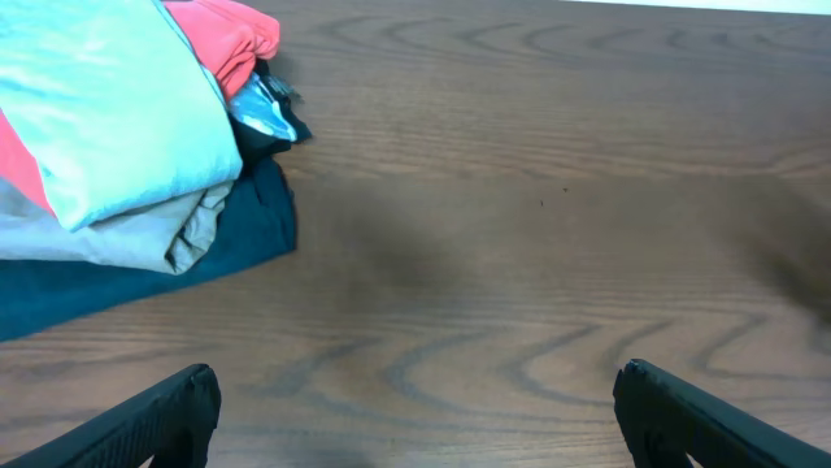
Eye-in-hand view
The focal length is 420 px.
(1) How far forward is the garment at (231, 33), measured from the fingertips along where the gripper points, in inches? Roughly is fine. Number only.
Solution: 14
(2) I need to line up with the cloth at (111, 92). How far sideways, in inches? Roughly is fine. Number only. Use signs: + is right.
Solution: -9
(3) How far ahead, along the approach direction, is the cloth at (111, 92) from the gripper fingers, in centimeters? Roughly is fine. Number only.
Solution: 26
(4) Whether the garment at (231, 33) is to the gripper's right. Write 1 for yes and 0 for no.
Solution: 0
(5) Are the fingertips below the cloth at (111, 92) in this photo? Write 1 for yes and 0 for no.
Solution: 1
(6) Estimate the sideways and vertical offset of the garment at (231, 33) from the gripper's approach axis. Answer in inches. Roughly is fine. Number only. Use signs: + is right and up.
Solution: -7, 3
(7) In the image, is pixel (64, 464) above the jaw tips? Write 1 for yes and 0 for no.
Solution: 0
